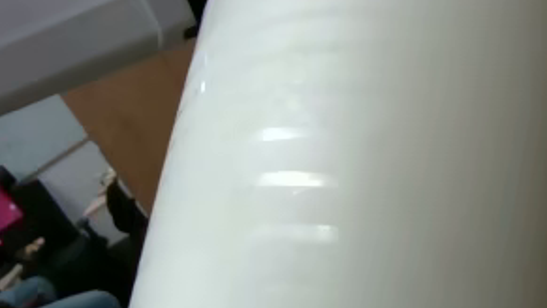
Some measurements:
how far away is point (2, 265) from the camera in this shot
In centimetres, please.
301.9 centimetres

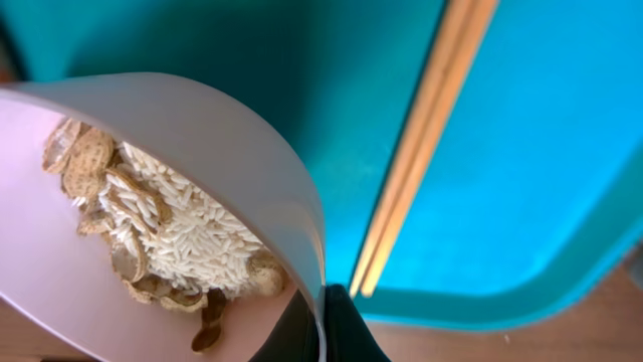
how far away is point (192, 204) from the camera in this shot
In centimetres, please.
12.6 centimetres

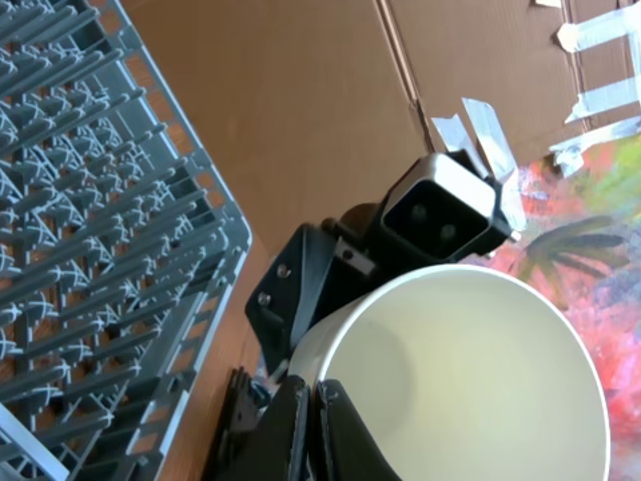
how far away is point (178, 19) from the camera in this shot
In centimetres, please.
83.8 centimetres

